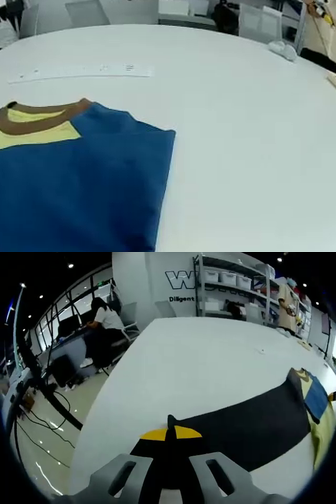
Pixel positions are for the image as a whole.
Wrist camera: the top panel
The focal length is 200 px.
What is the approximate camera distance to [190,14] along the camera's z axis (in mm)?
1769

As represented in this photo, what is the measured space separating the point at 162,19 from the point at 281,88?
1658 mm

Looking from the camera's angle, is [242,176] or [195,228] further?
[242,176]

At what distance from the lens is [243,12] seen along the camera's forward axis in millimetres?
1456

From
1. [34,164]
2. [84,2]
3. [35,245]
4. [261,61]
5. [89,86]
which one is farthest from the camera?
[84,2]

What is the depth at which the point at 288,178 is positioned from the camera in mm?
175

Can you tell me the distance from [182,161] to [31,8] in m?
2.233

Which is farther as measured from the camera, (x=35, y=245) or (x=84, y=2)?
(x=84, y=2)

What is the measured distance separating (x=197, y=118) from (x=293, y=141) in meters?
0.132

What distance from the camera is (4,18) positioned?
1242 mm

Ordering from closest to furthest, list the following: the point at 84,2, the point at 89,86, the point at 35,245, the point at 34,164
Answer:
the point at 35,245
the point at 34,164
the point at 89,86
the point at 84,2

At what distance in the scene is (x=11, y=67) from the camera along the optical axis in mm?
404

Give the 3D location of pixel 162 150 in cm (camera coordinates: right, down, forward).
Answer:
(-0.5, 2.2, 17.9)

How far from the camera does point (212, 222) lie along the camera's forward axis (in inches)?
5.19

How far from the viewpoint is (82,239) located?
0.342 ft

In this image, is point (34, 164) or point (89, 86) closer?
point (34, 164)

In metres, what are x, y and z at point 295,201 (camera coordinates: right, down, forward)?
(0.123, 0.062, 0.153)

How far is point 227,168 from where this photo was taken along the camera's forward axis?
177 millimetres

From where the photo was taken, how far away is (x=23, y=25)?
1524mm

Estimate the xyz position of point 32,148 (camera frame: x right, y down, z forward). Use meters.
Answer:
(-0.133, 0.017, 0.168)

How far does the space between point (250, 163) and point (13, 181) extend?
0.223 metres

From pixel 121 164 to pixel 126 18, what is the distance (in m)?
2.494

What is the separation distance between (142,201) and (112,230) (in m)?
0.030
